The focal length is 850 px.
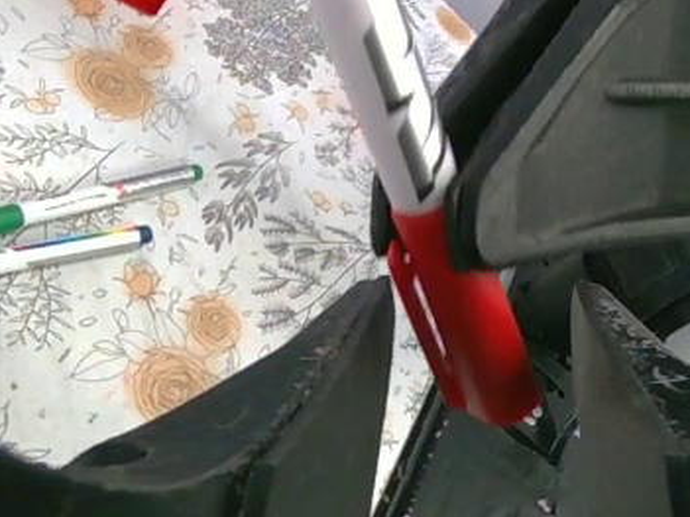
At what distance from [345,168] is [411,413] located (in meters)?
0.164

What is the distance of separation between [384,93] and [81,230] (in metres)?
0.322

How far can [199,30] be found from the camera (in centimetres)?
52.3

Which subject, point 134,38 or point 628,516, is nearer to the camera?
point 628,516

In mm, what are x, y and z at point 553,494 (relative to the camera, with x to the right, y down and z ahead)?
(120, 135, 482)

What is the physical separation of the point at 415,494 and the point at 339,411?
349mm

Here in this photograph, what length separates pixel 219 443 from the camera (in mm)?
81

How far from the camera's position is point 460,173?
4.50 inches

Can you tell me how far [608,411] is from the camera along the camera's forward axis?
0.319 ft

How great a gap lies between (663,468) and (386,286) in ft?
0.256

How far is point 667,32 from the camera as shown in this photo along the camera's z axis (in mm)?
130

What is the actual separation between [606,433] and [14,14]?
0.423 meters

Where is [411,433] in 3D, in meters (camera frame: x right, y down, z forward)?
(0.037, 0.092, 0.453)

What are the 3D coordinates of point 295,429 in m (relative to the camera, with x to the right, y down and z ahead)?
(-0.004, 0.016, 0.085)

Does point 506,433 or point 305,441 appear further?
point 506,433

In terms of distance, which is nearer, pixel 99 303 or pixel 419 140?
pixel 419 140

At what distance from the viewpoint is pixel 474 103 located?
12.2 centimetres

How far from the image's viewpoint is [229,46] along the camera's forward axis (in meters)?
0.532

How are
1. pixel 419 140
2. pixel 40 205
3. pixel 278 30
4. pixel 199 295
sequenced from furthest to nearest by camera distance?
pixel 278 30 → pixel 199 295 → pixel 40 205 → pixel 419 140

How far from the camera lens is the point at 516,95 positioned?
0.118m

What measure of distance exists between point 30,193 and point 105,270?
4.6 centimetres

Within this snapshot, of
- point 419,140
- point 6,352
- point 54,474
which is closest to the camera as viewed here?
point 54,474

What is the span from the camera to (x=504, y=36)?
0.411ft
